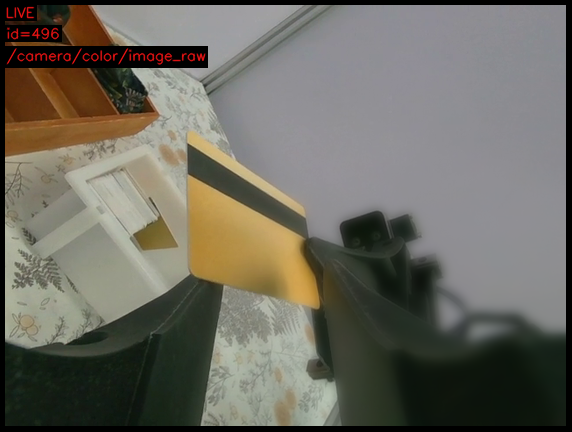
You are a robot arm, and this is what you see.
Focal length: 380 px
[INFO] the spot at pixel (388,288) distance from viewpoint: 24.3 cm
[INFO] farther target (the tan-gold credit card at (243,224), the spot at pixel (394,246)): the spot at pixel (394,246)
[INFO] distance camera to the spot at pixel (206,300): 11.6 cm
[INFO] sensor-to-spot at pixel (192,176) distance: 12.6 cm
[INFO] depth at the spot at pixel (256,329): 55.6 cm
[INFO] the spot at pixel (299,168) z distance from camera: 80.9 cm
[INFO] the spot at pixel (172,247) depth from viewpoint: 35.6 cm
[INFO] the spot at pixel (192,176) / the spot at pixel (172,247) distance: 24.7 cm
